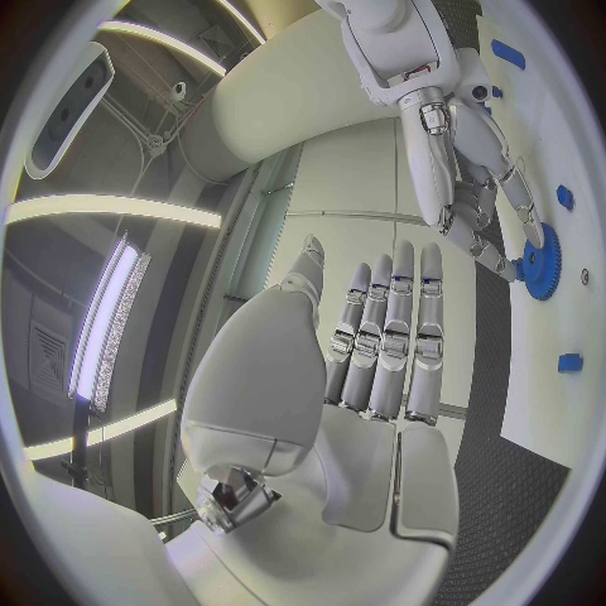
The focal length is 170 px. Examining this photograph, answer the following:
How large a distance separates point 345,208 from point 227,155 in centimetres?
131.6

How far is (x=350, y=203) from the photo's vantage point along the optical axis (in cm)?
112.4

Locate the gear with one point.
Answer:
(544,267)

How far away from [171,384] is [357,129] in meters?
2.772

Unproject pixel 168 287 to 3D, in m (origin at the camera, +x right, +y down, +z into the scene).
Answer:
(-1.514, -0.176, 1.539)

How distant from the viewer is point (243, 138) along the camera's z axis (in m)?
1.231

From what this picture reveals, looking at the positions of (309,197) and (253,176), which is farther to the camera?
(253,176)

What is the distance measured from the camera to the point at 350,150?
1210mm

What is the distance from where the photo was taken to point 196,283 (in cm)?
160.2

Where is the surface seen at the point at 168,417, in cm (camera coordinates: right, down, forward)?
(-150.8, 97.2, 138.5)

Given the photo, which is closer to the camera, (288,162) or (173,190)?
(173,190)

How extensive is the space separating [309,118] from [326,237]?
855 millimetres

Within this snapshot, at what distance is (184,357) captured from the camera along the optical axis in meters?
1.499

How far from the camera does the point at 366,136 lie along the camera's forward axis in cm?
115.8

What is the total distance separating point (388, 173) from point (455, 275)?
2.399 feet

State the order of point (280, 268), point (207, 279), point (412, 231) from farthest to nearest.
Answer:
point (207, 279) > point (280, 268) > point (412, 231)

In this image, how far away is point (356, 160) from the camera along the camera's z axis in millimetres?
1162

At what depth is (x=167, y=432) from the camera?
1353 mm
